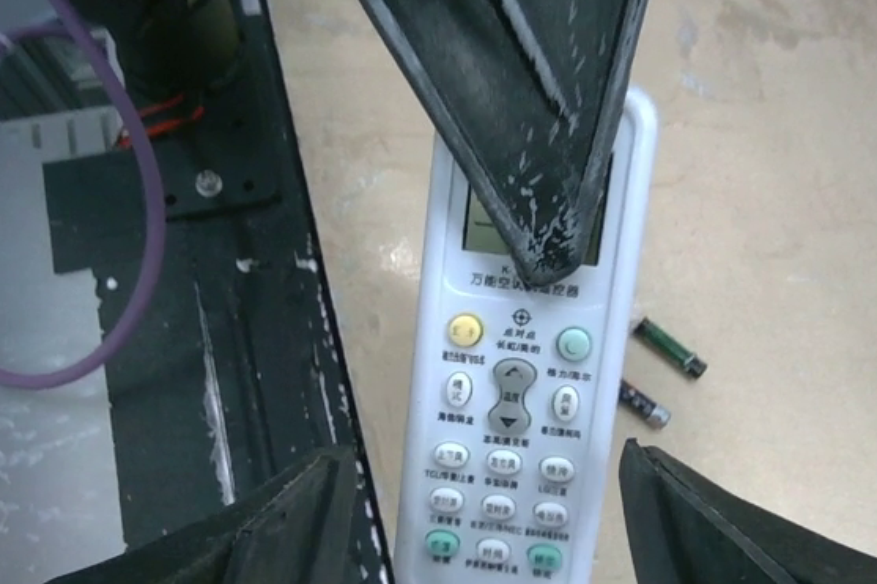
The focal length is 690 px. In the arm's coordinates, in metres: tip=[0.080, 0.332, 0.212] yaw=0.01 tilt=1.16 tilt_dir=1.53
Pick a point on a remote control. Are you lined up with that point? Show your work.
Remote control: at (509, 403)
Where the gripper would land, going straight down: (483, 446)
Offset right in the picture ≈ 0.005 m
Offset up in the picture ≈ 0.009 m
Picture right, in the arm's axes = (cos(yaw), sin(yaw)) = (cos(0.01), sin(0.01)) = (1.000, 0.010)
Picture up, in the arm's axes = (-sin(yaw), cos(yaw)) = (-0.010, 1.000)
Move = offset right · picture right + offset up · picture up = 0.005 · (1.000, 0.010) + 0.009 · (-0.010, 1.000) = (0.005, 0.009) m
Target = tip + move = (0.080, 0.332) + (0.005, 0.009) = (0.085, 0.341) m
Distance to move = √(0.005² + 0.009²) = 0.010 m
Lined up (within 0.02 m)? 0.010 < 0.02, so yes
